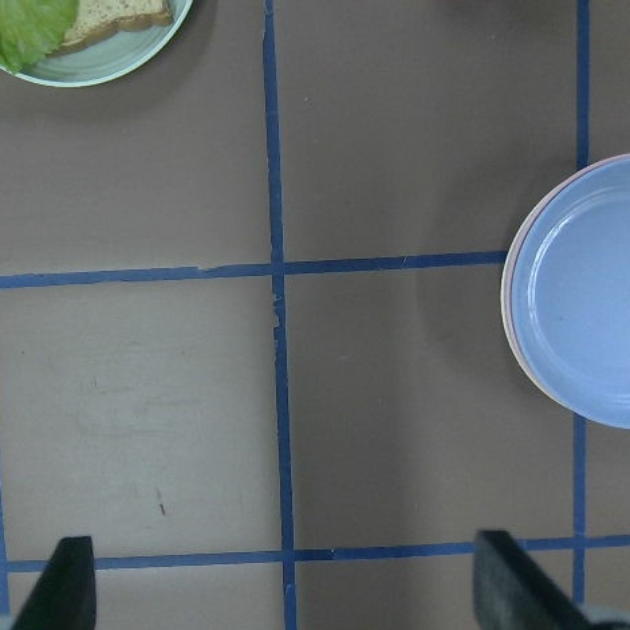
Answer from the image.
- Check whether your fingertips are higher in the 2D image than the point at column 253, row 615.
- Yes.
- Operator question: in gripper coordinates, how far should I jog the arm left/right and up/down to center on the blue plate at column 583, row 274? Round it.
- Right: 26cm and up: 6cm.
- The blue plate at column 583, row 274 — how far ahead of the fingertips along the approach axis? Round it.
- 33cm.
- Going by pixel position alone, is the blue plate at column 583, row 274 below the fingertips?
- No.
